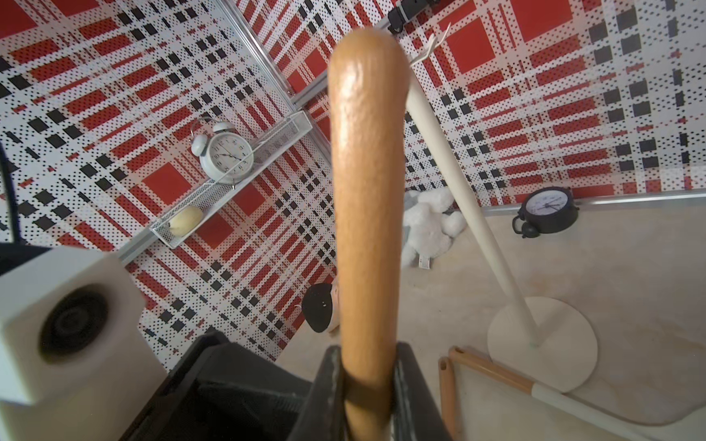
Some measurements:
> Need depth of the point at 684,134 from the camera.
39.6 centimeters.
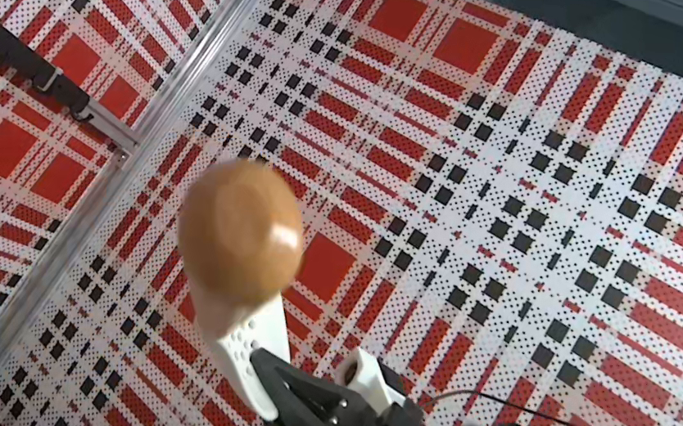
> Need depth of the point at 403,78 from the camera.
85.3 centimeters.
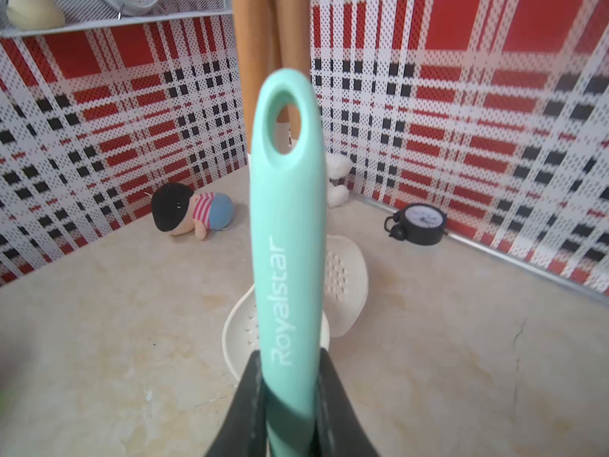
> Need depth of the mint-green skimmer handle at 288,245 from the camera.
7.1 centimeters.
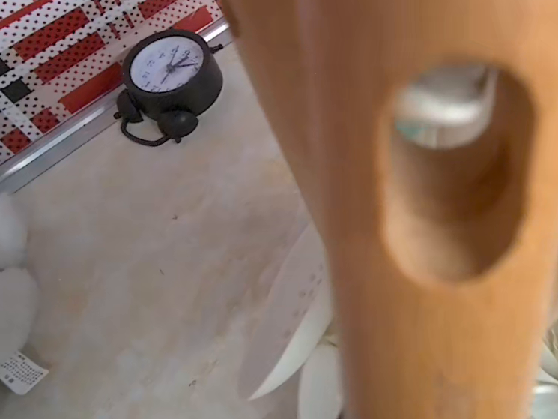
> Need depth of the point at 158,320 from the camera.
48.2 centimeters.
